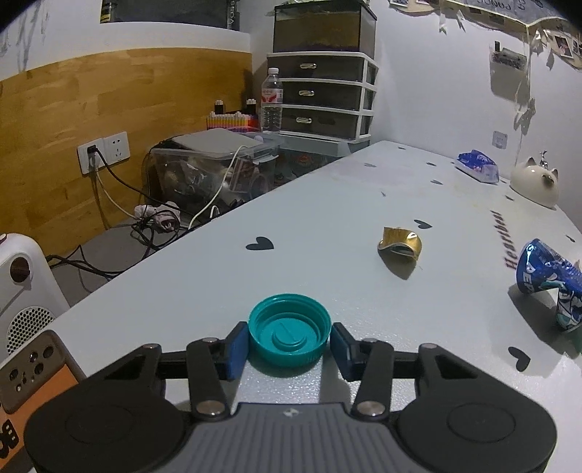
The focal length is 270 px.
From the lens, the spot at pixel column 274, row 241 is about 28 centimetres away.
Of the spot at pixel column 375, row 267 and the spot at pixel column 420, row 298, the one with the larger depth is the spot at pixel column 375, row 267.
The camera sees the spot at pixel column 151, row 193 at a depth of 79 centimetres.
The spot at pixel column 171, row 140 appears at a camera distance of 71 centimetres.
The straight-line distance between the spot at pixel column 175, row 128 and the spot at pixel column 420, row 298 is 92 centimetres.
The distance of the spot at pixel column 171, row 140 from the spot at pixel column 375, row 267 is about 75 centimetres.
